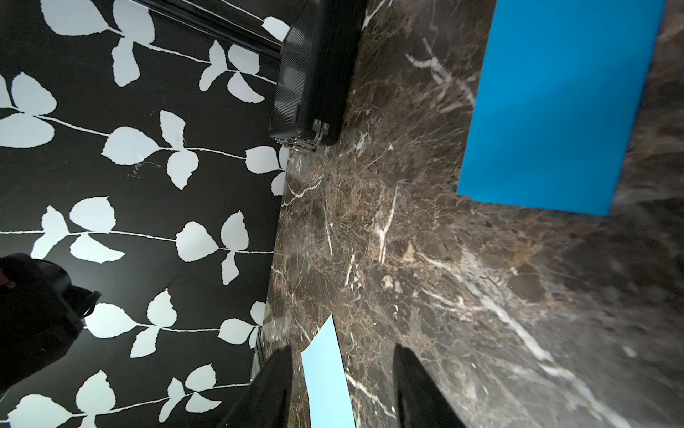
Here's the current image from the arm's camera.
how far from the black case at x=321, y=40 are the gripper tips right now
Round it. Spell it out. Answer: thirty-four centimetres
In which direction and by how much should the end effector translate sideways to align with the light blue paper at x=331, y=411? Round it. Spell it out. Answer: left by one centimetre
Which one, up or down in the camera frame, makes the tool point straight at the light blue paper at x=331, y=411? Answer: down
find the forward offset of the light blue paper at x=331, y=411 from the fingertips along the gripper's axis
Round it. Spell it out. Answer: ten centimetres
